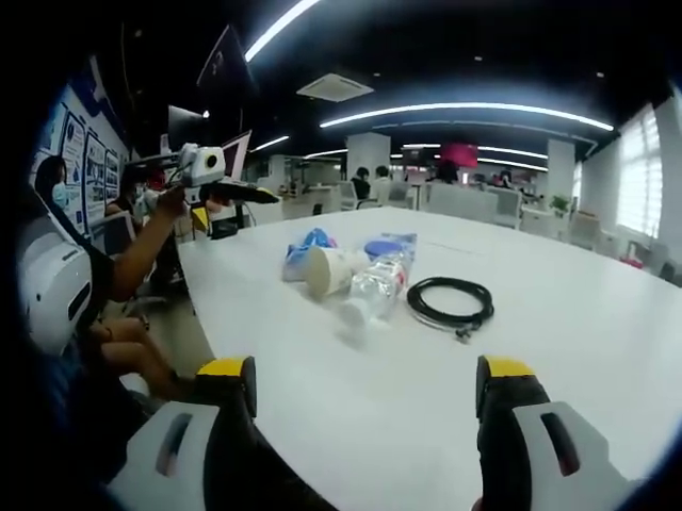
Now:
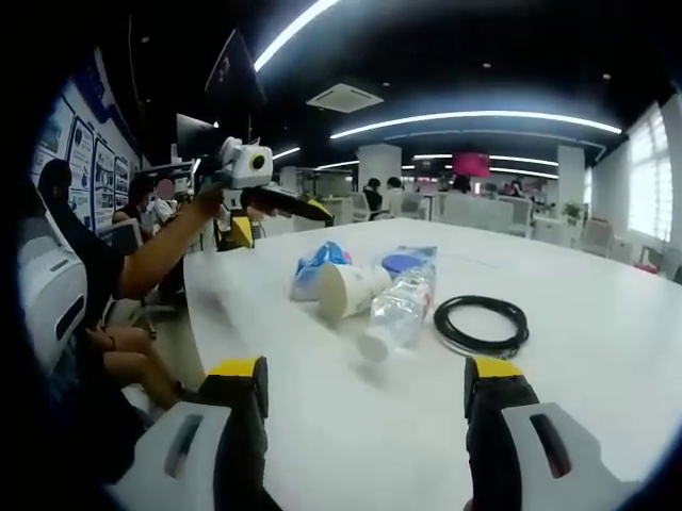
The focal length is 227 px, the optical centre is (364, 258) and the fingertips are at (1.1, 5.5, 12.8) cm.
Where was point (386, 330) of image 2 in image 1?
[362, 302]
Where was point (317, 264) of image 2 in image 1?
[304, 248]
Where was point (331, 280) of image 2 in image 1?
[317, 262]
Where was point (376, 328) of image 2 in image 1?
[354, 300]
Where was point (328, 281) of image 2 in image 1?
[315, 263]
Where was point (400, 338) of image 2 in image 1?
[375, 310]
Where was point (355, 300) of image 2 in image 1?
[337, 278]
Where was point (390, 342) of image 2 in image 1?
[366, 313]
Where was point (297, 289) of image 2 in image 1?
[288, 270]
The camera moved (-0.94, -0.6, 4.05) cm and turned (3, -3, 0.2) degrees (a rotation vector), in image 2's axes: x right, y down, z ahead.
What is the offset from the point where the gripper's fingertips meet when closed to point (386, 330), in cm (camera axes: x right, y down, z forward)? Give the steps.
In image 1: (362, 302)
Lens distortion: too large to triangulate
Depth by eye ≈ 19.9 cm
Right of the camera ≈ 2.0 cm
Down from the camera ≈ 6.5 cm
From the fingertips = (right, down, depth) − fingertips = (2.0, 6.5, 19.9) − (1.1, 5.5, 12.8) = (0.9, 1.0, 7.1) cm
If I closed now, would that point be between the fingertips? no
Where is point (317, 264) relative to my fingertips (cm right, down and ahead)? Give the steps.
In image 1: (304, 248)
Lens distortion: small
Corrected for the turn = (304, 248) rotated by (-3, 3, -0.2) degrees = (317, 260)
Disparity in y = 260 − 264 = -4 px, too small to triangulate
Depth by eye ≈ 34.3 cm
Right of the camera ≈ -7.3 cm
Down from the camera ≈ 0.9 cm
From the fingertips = (right, down, depth) − fingertips = (-7.3, 0.9, 34.3) − (1.1, 5.5, 12.8) = (-8.4, -4.6, 21.5) cm
If I closed now, would that point be between the fingertips? no
